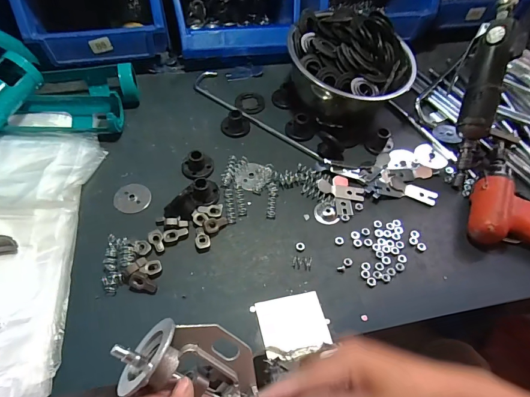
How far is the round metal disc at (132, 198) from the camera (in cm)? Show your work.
Edge pixels: (113, 198), (151, 198)
Physical size ≈ 5.0 cm
Size in the image = 151 - 113 = 38 px
Focal length ≈ 340 px
Distance = focal length × physical size / size in the image = 340 × 5.0 / 38 = 44.7 cm
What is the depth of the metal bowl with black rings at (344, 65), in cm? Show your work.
Edge pixels: (291, 65), (416, 65)
Physical size ≈ 18.7 cm
Size in the image = 416 - 291 = 125 px
Distance = focal length × physical size / size in the image = 340 × 18.7 / 125 = 50.9 cm
